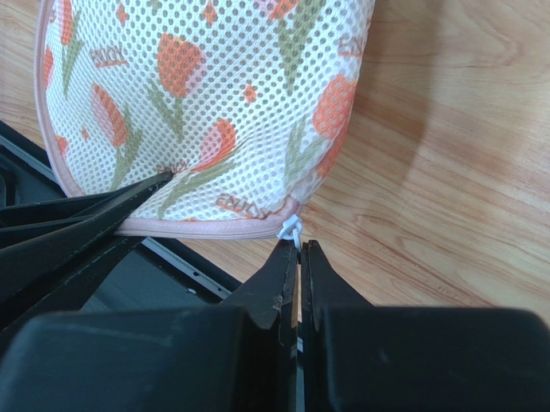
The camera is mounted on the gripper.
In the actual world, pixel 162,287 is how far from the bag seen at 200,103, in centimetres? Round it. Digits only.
17

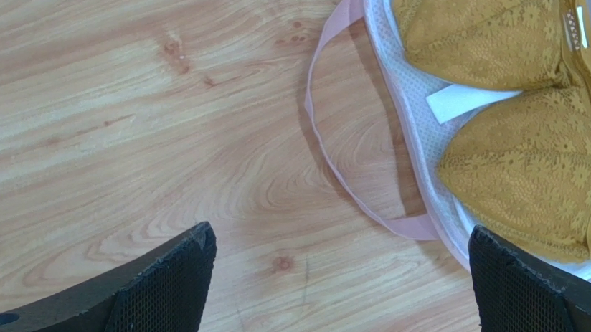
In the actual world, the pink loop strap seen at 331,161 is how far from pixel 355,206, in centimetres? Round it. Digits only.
4

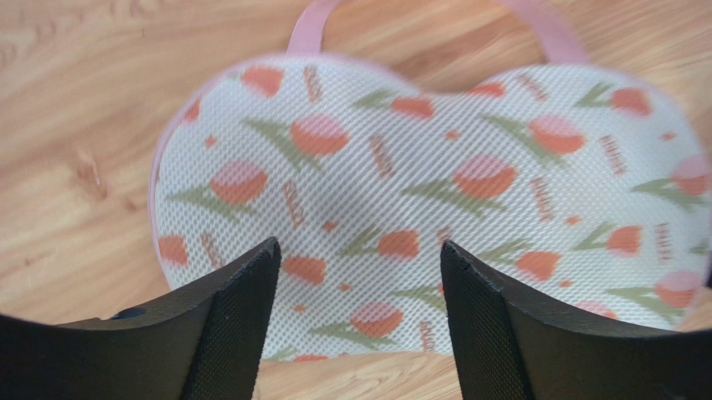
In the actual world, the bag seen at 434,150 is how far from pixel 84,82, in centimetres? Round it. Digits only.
23

